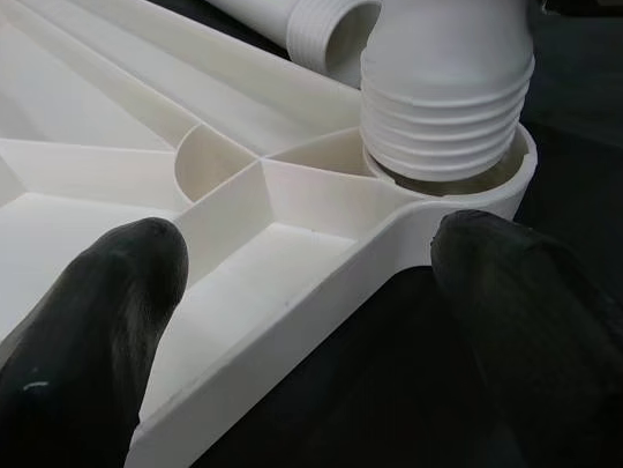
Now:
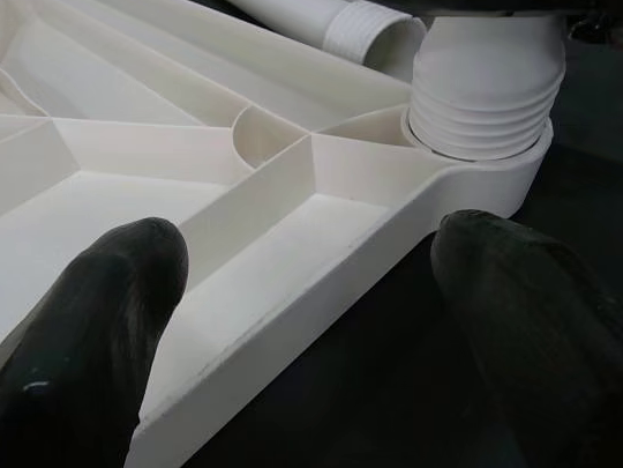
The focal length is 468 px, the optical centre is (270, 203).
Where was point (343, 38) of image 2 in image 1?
[303, 32]
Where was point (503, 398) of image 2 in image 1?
on the gripper
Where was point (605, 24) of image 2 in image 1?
moved
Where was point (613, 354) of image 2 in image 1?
on the gripper
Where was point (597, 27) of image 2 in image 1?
moved
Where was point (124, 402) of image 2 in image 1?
on the gripper
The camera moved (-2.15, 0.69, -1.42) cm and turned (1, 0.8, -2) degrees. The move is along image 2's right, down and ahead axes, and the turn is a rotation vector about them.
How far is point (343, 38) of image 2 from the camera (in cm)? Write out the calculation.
In image 1: (303, 32)
Lens distortion: small
Without the rotation = (303, 32) rotated by (-1, -0.8, 2) degrees = (302, 42)
Parallax in x = 302 - 343 = -41 px
Pixels from centre = 302 - 270 = 32 px
Depth = (focal length · move right - pixels from centre · move ahead) / parallax = (468 · (-2.15) - 32 · (-1.42)) / (-41) = (-1006.2 - (-45.44)) / (-41) = -960.76 / (-41) = 23.4 cm
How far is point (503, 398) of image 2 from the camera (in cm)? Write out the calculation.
In image 1: it moves with the camera, so can't triangulate
Estimated depth ≈ 7.7 cm
